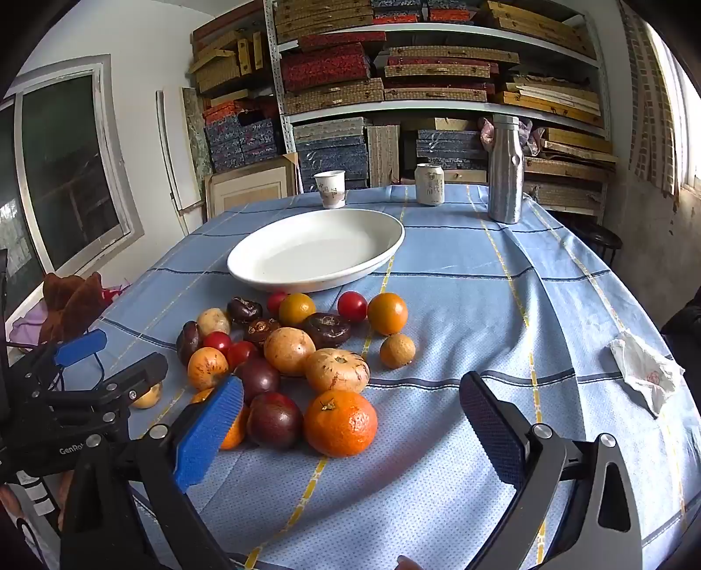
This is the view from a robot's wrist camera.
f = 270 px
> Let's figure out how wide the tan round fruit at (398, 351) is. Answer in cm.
2.9 centimeters, roughly.
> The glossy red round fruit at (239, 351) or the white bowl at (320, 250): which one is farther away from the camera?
The white bowl lies farther out.
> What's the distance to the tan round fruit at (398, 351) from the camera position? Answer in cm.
About 20.7 centimeters from the camera.
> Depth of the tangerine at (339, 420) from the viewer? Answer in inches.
The camera is 5.6 inches from the tangerine at (339, 420).
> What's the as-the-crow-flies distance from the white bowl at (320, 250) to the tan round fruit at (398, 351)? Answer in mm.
It comes to 246 millimeters.
